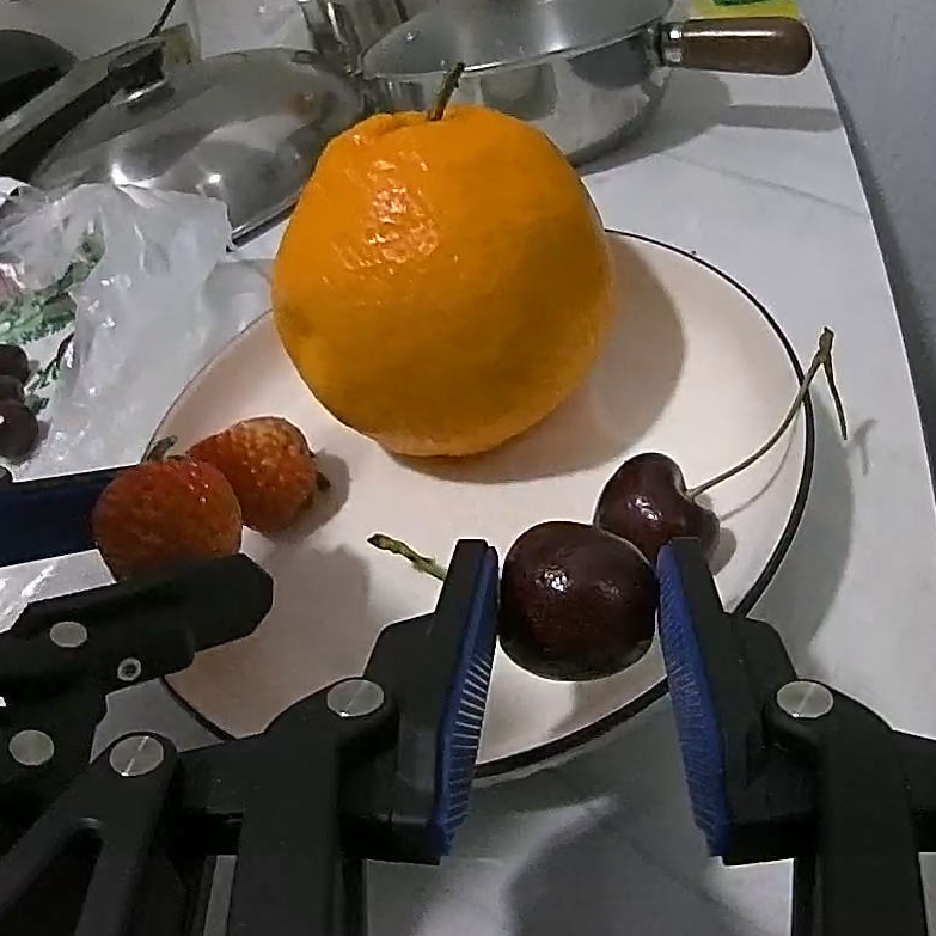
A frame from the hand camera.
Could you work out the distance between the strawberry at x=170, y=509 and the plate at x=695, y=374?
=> 14.5 centimeters.
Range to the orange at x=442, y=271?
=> 15.6 centimeters.
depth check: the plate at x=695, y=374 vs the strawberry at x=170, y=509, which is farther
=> The plate.
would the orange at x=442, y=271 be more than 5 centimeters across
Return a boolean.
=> True
